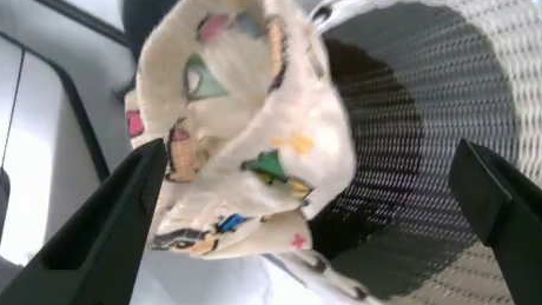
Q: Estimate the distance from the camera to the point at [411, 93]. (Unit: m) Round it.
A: Measured from the camera, the point at [411, 93] is 0.61 m away.
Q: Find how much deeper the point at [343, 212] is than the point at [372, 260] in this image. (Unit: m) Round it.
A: From the viewpoint, the point at [343, 212] is farther than the point at [372, 260] by approximately 0.18 m.
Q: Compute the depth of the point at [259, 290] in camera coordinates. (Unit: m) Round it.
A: The point at [259, 290] appears at a camera distance of 0.66 m.
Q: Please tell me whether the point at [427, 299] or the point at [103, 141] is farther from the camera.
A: Of the point at [427, 299] and the point at [103, 141], the more remote from the camera is the point at [103, 141].
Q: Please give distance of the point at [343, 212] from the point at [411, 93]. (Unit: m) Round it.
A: In the real scene, the point at [343, 212] and the point at [411, 93] are separated by 0.24 m, point to point.
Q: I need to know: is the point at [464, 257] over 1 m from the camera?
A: No.
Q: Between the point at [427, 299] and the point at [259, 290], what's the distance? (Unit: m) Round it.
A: The point at [259, 290] lies at a distance from the point at [427, 299] of about 0.34 m.
